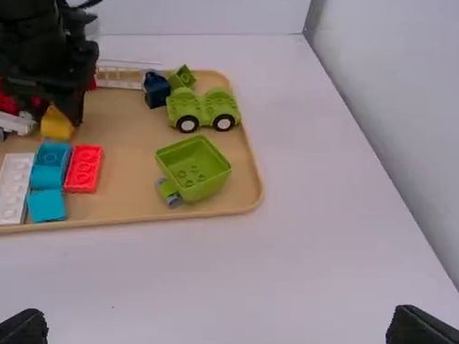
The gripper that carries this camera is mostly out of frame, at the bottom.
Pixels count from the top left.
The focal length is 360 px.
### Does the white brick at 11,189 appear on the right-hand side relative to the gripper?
no

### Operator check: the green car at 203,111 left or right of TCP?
Should be left.

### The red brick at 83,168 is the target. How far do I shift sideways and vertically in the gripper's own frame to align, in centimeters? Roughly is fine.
To center the red brick at 83,168 on the tool axis, the gripper moves 15 centimeters to the left and 8 centimeters down.

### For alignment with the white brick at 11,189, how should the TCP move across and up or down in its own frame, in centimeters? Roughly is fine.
Go 22 centimeters to the left and 9 centimeters down.

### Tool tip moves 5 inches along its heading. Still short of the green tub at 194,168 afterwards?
yes

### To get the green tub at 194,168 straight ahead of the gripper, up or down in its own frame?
In the end effector's frame, the vertical direction toward the green tub at 194,168 is down.

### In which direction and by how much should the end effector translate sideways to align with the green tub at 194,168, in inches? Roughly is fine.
1 inch to the left or so.

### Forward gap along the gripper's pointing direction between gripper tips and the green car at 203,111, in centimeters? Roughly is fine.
41 centimeters in the pointing direction.

